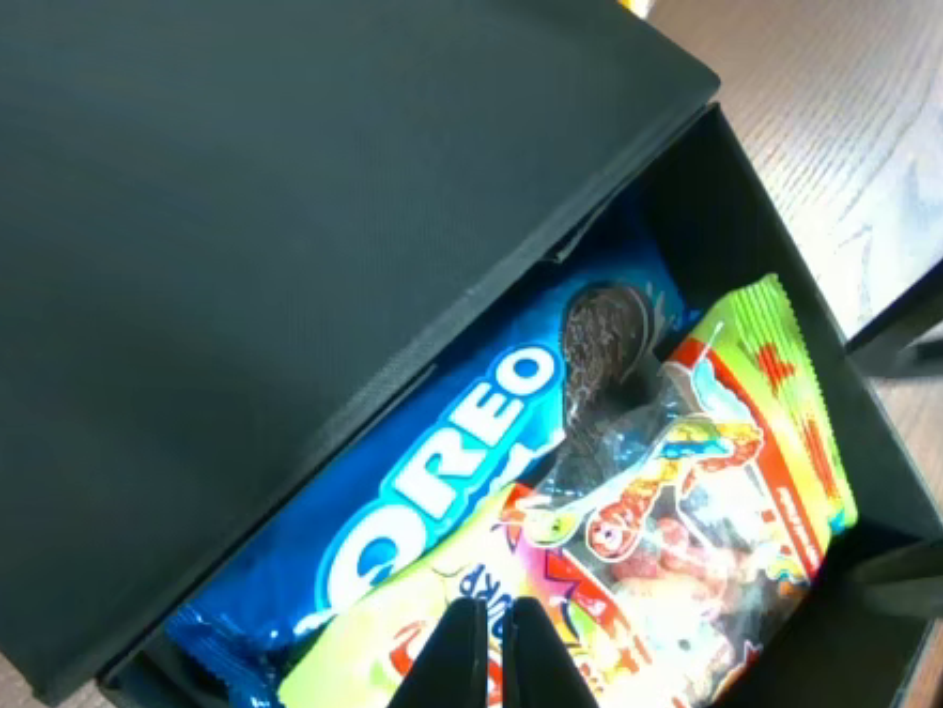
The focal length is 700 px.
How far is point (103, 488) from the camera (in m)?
0.109
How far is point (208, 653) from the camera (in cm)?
15.3
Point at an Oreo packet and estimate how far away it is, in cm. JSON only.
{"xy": [516, 386], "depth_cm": 18.9}
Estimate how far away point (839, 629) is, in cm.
22.9
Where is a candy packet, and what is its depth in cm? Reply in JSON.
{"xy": [663, 542], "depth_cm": 21.2}
